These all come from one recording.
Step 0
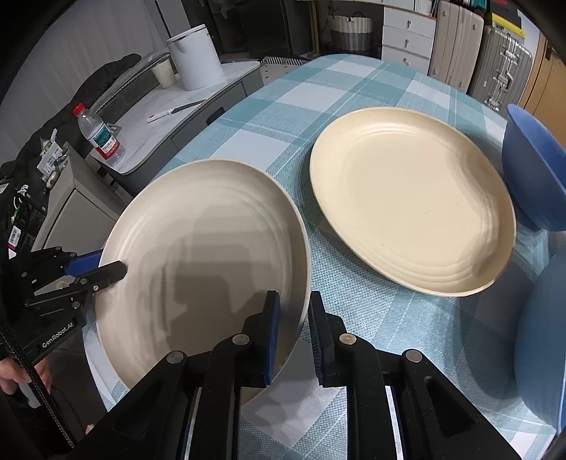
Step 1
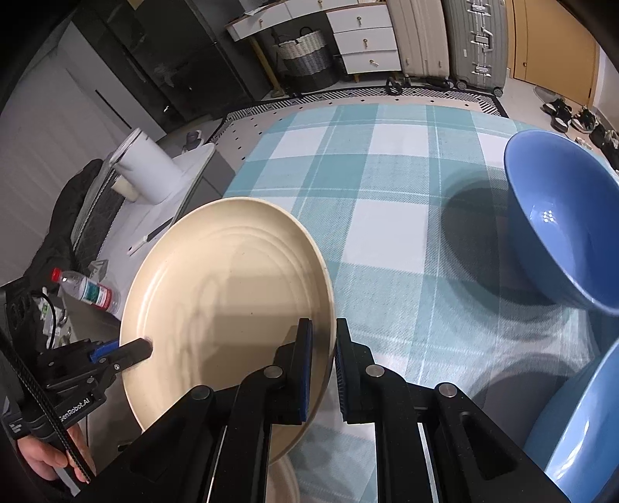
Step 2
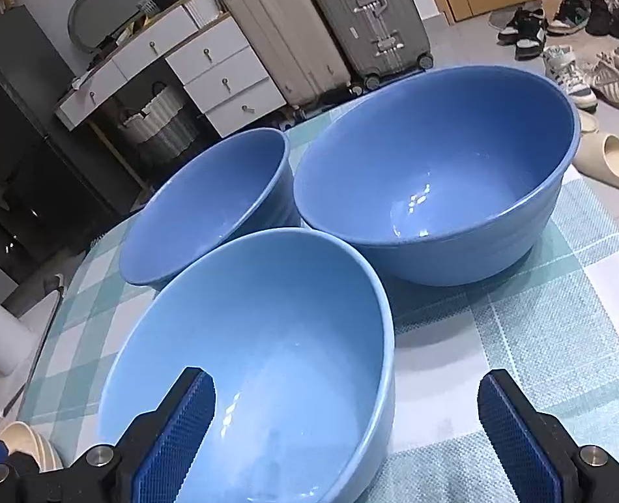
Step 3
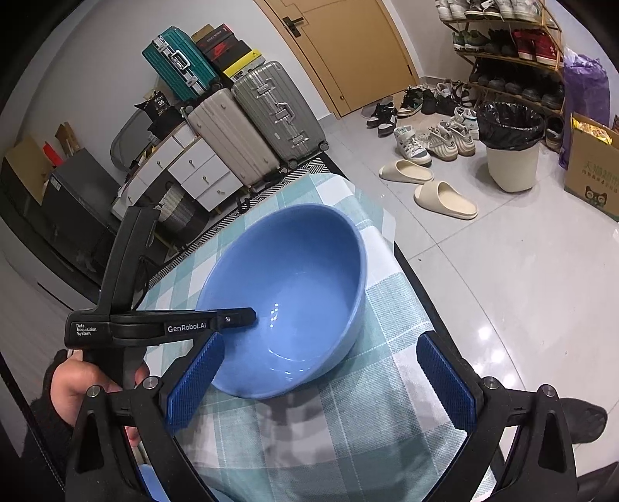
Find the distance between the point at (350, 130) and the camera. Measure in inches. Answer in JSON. {"result_in": 58.9}
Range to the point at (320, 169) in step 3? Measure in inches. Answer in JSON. {"result_in": 52.5}
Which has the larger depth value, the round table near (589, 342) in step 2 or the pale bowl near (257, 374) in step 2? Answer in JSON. {"result": "pale bowl"}
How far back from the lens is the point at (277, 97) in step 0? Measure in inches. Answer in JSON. {"result_in": 10.0}
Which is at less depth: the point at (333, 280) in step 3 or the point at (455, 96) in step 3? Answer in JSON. {"result": "point at (333, 280) in step 3"}
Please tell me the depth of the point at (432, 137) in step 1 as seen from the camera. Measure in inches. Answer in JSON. {"result_in": 9.8}
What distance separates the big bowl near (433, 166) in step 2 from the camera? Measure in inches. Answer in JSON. {"result_in": 11.0}
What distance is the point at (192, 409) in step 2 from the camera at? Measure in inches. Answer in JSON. {"result_in": 3.9}
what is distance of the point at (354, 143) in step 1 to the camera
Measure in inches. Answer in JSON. {"result_in": 11.1}
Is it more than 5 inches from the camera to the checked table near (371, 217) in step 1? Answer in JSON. {"result": true}
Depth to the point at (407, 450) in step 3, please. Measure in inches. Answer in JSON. {"result_in": 5.3}
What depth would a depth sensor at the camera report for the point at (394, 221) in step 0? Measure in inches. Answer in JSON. {"result_in": 6.2}
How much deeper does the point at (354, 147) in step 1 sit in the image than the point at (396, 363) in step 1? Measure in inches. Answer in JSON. {"result_in": 4.3}
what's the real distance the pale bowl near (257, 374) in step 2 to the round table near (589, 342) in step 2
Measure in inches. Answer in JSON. {"result_in": 7.6}
